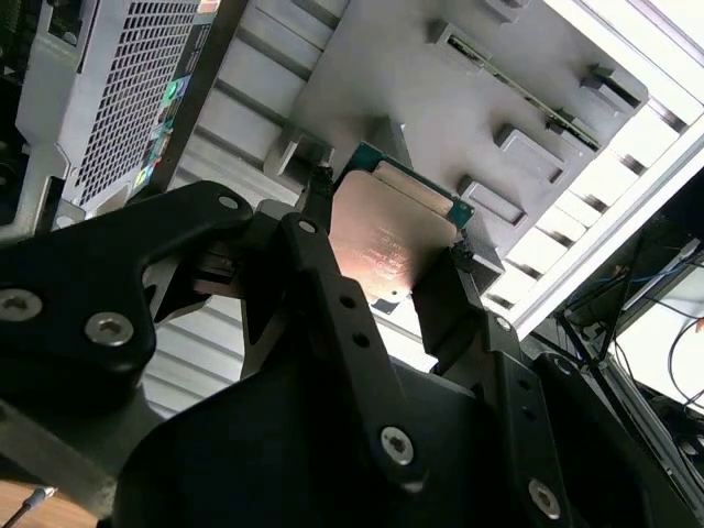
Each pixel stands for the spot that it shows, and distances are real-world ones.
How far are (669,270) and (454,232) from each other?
120.8 centimetres

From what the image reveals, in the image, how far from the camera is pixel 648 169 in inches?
13.81

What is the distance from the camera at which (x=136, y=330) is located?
2.56 inches

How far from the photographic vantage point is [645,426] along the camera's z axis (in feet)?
3.659

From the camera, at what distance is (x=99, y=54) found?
16.8 centimetres

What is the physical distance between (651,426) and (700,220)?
20.99 inches

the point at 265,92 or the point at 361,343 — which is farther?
the point at 265,92

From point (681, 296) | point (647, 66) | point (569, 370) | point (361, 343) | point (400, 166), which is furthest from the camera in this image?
point (681, 296)

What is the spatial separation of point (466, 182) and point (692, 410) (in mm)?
1778

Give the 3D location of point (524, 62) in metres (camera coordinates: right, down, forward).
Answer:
(0.123, -0.141, 0.306)

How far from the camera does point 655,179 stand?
35.4 centimetres

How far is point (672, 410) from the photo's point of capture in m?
1.586

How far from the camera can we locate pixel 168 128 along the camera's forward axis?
0.317m

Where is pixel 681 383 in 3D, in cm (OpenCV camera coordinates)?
(111.0, 40.7, 144.5)

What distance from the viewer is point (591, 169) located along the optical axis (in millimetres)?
351

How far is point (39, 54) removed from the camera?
15.7 centimetres

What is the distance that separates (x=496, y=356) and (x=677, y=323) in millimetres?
1559

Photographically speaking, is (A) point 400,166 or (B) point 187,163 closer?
(A) point 400,166

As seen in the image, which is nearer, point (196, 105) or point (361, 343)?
point (361, 343)

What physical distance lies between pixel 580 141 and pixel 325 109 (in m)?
0.185

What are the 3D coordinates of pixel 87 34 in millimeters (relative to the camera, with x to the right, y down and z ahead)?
(-94, -82, 155)

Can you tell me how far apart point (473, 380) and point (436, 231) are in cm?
5.7

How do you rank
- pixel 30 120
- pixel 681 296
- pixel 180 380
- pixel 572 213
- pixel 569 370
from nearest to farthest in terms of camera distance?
pixel 569 370, pixel 30 120, pixel 572 213, pixel 180 380, pixel 681 296
